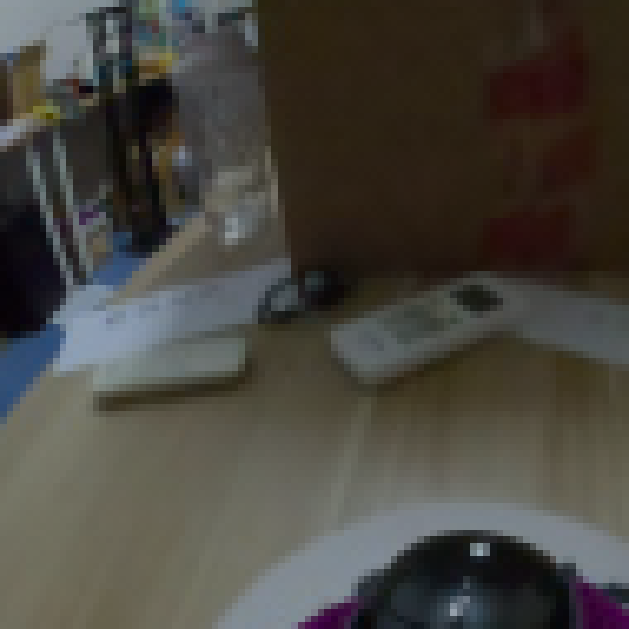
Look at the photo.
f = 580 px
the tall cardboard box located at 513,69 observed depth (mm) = 367
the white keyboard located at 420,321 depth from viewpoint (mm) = 381
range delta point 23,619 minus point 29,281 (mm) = -1877
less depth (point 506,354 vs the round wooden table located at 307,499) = round wooden table located at 307,499
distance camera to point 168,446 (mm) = 344
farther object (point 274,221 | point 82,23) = point 82,23
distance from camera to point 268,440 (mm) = 333
